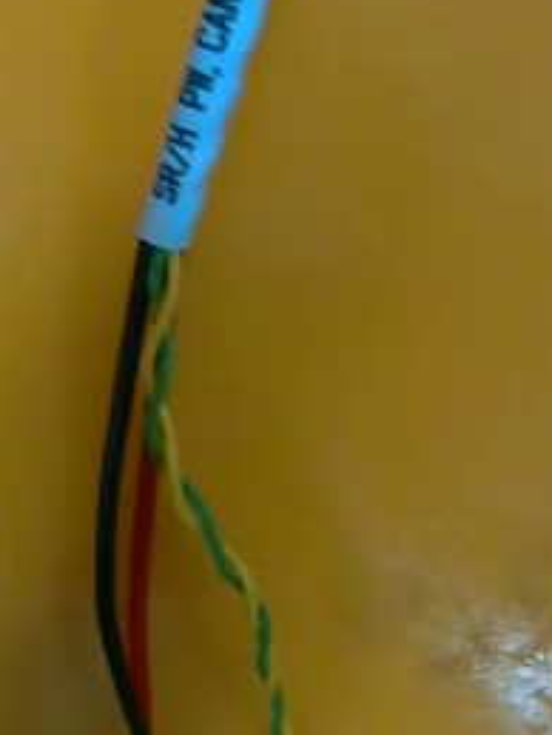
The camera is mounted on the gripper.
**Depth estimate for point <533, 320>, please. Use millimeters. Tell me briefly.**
That's 104 millimetres.

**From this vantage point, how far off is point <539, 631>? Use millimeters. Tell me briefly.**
117 millimetres or so.

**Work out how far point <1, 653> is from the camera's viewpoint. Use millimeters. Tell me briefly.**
Somewhere near 112 millimetres.

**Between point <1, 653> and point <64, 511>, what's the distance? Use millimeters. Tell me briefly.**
The distance is about 18 millimetres.

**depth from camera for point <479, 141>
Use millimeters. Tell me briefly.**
Somewhere near 97 millimetres.

